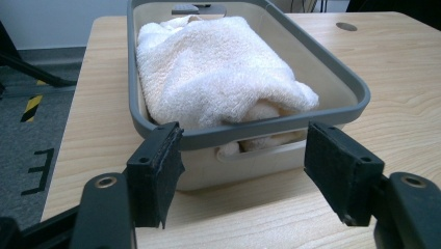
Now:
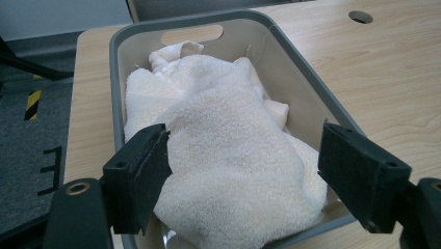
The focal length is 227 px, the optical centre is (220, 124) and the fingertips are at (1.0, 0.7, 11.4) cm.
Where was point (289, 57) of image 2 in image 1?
[284, 27]
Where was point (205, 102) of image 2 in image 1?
[210, 26]
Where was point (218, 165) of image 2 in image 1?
[219, 70]
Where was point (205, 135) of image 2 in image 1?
[208, 50]
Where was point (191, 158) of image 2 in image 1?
[195, 67]
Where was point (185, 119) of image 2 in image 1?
[192, 39]
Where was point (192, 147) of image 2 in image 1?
[196, 60]
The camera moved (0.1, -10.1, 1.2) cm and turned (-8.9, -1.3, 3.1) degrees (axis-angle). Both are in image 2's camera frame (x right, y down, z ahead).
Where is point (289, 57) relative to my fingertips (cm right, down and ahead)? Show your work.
In image 1: (284, 27)
Lens distortion: small
Corrected for the turn = (284, 27) rotated by (8.9, 1.3, -3.1) degrees = (289, -23)
Shift in y = -23 − 57 = -80 px
Pixels from centre = -23 − 124 = -147 px
Depth = (focal length × move down − pixels from centre × move ahead) ÷ shift = (227 × (-10.1) − (-147) × 1.2) ÷ (-80) = (-2292.7 − (-176.4)) ÷ (-80) = -2116.3 ÷ (-80) = 26.5 cm
Right of the camera = (x − centre x) × depth ÷ focal length = (289 − 220) × 26.5 ÷ 227 = 8.1 cm
Down from the camera = (y − centre y) × depth ÷ focal length = (57 − 124) × 26.5 ÷ 227 = -7.8 cm
From the fingertips = (right, down, depth) − fingertips = (8.1, -7.8, 26.5) − (1.0, 0.7, 11.4) = (7.1, -8.5, 15.1) cm
Between the fingers? no
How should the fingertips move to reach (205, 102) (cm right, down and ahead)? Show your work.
In image 1: (210, 26)
Lens distortion: small
Corrected for the turn = (210, 26) rotated by (8.9, 1.3, -3.1) degrees = (208, -18)
Shift in y = -18 − 102 = -120 px
Pixels from centre = -18 − 124 = -142 px
Depth = (focal length × move down − pixels from centre × move ahead) ÷ shift = (227 × (-10.1) − (-142) × 1.2) ÷ (-120) = (-2292.7 − (-170.4)) ÷ (-120) = -2122.3 ÷ (-120) = 17.7 cm
Right of the camera = (x − centre x) × depth ÷ focal length = (205 − 220) × 17.7 ÷ 227 = -1.2 cm
Down from the camera = (y − centre y) × depth ÷ focal length = (102 − 124) × 17.7 ÷ 227 = -1.7 cm
From the fingertips = (right, down, depth) − fingertips = (-1.2, -1.7, 17.7) − (1.0, 0.7, 11.4) = (-2.2, -2.4, 6.3) cm
Between the fingers? no
